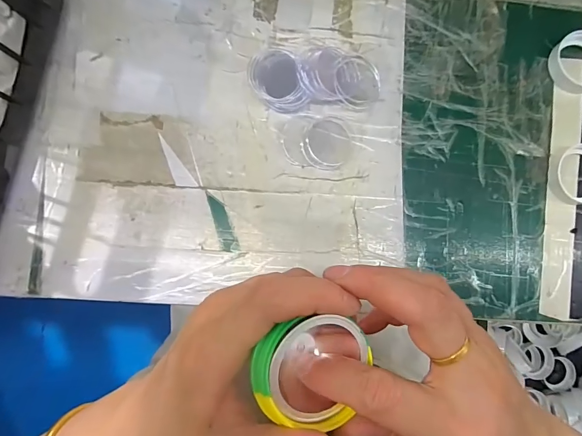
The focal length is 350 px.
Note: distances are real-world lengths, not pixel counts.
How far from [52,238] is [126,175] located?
0.078m

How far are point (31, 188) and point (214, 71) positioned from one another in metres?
0.178

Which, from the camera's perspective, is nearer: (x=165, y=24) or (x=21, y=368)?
(x=165, y=24)

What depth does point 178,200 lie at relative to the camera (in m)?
0.316

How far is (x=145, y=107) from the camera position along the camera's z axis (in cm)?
32.2

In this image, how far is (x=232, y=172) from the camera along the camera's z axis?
0.316 m

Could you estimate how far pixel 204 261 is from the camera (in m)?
0.312

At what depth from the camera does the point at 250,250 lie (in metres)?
0.311

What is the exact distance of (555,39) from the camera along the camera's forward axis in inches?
12.31

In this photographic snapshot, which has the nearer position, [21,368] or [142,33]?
[142,33]

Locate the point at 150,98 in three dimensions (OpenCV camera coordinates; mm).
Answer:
(-118, -103, 323)

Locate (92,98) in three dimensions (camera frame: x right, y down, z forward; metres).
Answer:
(-0.166, -0.101, 0.325)

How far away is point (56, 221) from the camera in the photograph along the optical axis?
0.318m

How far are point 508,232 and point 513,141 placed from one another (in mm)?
85

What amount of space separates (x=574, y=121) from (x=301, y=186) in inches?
10.29

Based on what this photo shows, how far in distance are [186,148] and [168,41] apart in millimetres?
95

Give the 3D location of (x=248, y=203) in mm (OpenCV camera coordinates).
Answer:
(-35, -12, 315)

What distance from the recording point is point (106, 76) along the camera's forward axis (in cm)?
32.6

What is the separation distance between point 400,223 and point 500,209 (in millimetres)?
95

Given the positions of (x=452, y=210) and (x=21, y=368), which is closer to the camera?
(x=452, y=210)

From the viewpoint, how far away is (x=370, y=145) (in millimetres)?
314
